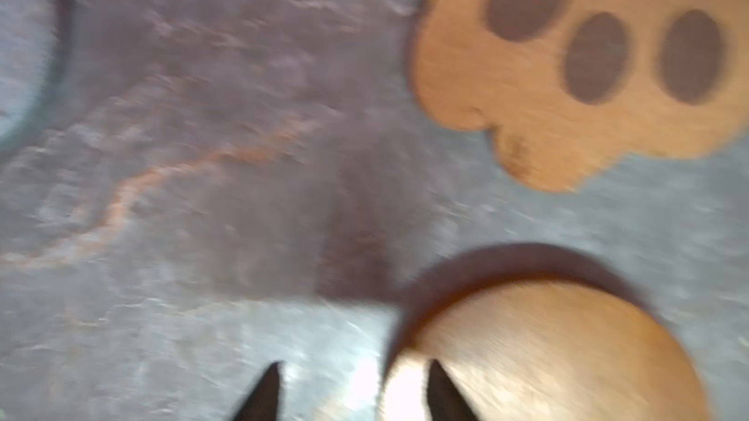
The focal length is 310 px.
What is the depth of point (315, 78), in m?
0.108
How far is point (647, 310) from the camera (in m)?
0.107
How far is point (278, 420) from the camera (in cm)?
8.7
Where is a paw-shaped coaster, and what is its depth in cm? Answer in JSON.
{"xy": [600, 45], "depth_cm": 9.2}
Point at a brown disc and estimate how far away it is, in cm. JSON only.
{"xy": [575, 379], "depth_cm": 10.2}
